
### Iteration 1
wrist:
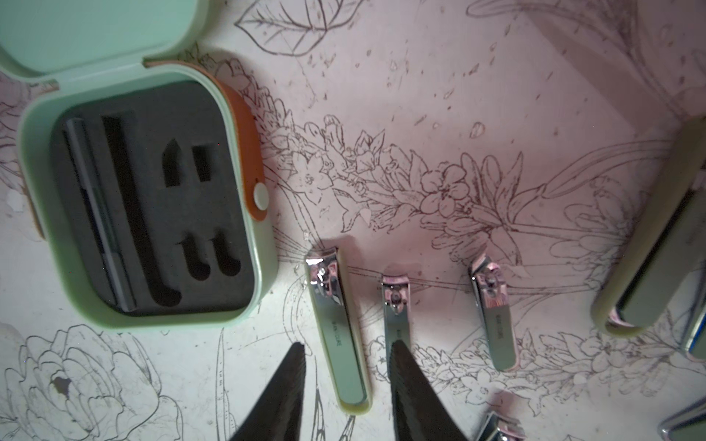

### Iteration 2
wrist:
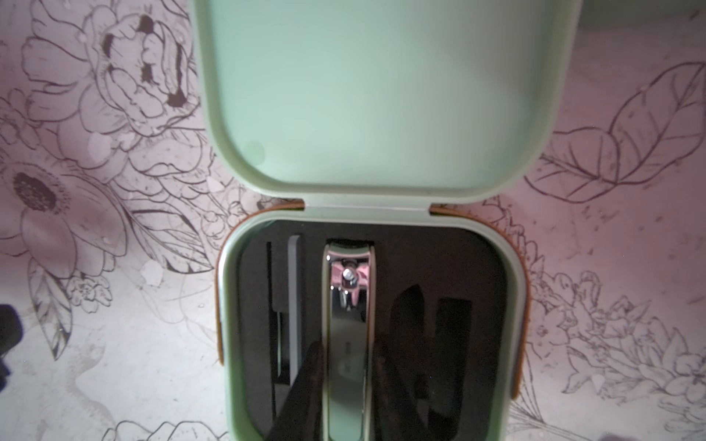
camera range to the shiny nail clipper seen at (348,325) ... 9.1 cm
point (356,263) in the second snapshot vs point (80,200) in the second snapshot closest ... point (356,263) in the second snapshot

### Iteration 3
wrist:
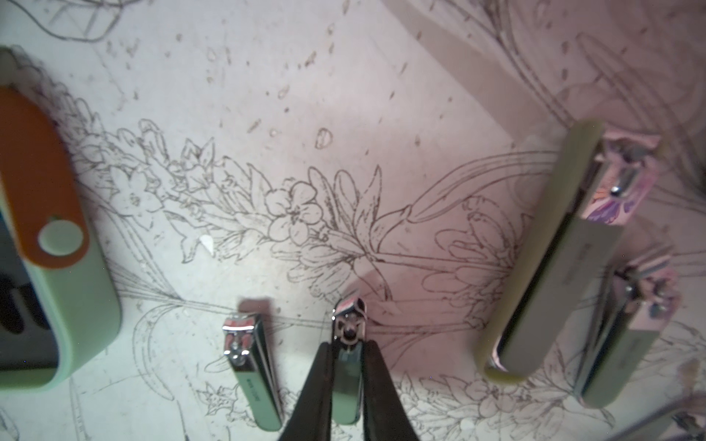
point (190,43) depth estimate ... 8.0 cm

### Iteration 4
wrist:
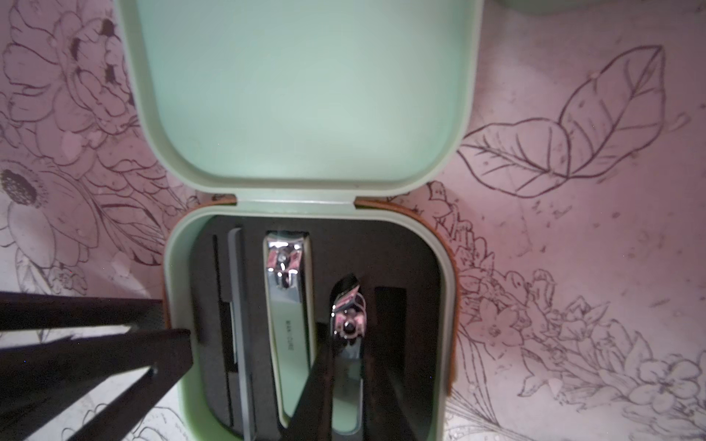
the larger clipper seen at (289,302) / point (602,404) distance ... 12.7 cm

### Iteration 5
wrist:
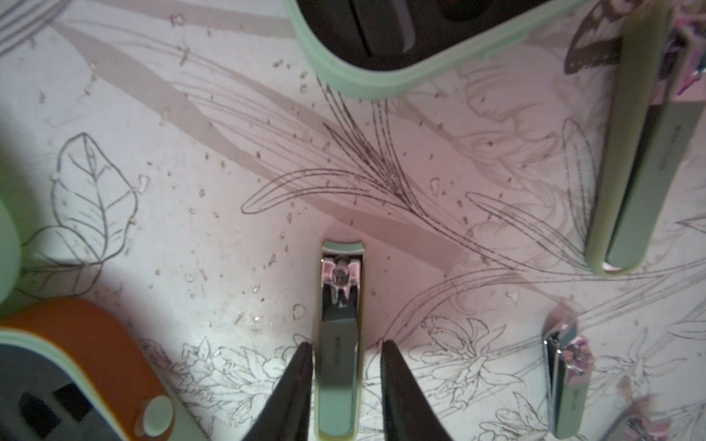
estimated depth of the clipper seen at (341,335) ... 9.2 cm
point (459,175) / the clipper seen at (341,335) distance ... 7.0 cm

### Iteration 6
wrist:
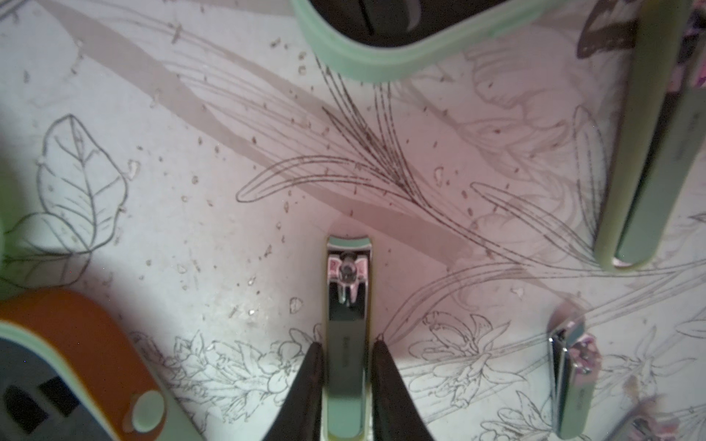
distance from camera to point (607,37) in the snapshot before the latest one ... 8.3 cm
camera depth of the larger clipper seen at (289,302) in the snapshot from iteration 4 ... 9.3 cm
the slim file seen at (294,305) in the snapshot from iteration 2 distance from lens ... 9.6 cm
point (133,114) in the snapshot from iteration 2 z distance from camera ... 10.7 cm
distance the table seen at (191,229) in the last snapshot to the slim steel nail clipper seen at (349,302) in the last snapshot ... 6.1 cm
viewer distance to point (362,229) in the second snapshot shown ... 8.9 cm
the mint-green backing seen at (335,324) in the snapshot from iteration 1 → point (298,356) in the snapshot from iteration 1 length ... 3.4 cm
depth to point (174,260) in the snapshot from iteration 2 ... 11.5 cm
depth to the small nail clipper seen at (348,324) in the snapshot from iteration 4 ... 9.1 cm
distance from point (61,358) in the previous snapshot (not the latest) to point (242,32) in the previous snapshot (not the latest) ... 11.4 cm
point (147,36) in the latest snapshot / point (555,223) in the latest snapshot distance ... 15.0 cm
